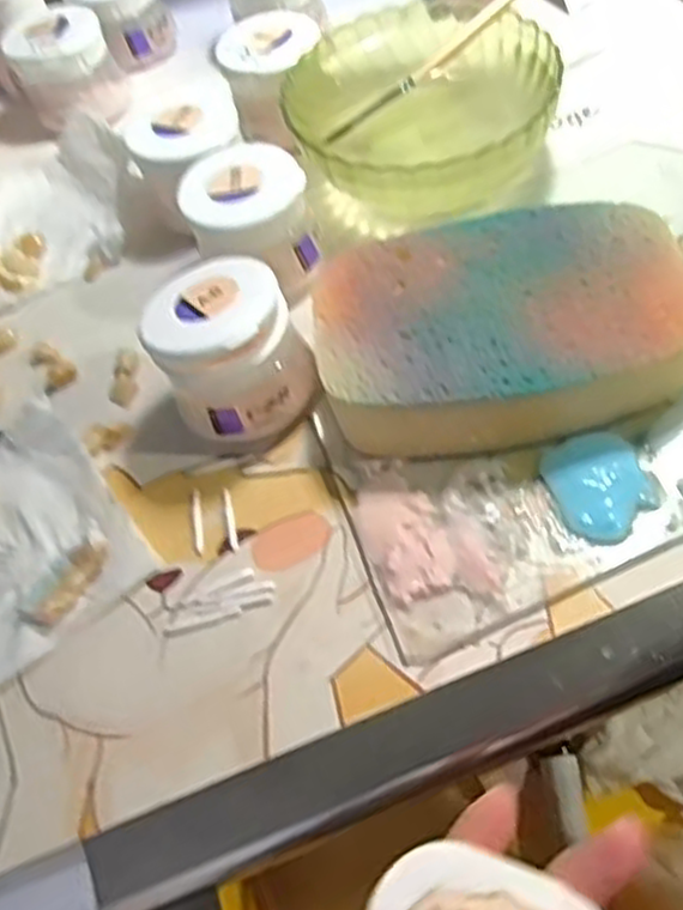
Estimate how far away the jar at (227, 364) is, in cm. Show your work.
Opposite edges: (184, 271), (275, 439)
Actual span ≈ 7.1 cm
Apparent span = √((275 - 184)² + (439 - 271)²) = 191 px
Focal length ≈ 840 px
Depth = focal length × actual span / apparent span = 840 × 7.1 / 191 = 31.2 cm
